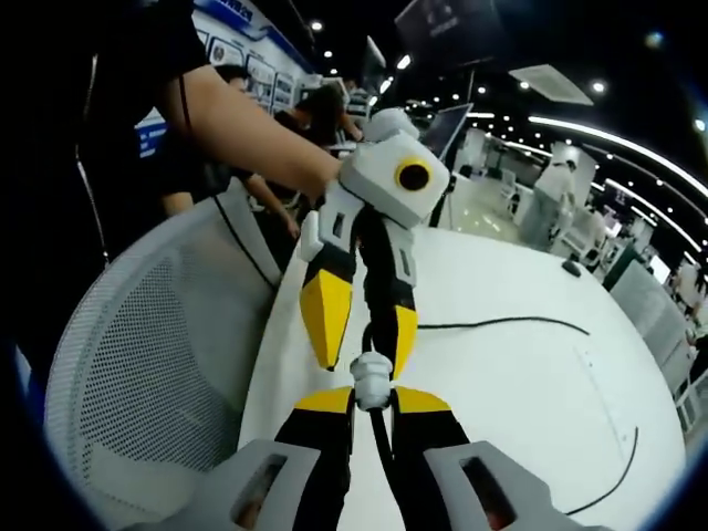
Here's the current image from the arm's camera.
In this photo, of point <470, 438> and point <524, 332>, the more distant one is point <524, 332>.
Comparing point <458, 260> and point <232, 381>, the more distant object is point <458, 260>.
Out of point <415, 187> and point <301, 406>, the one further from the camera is point <415, 187>.
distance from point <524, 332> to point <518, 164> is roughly 563.0 cm
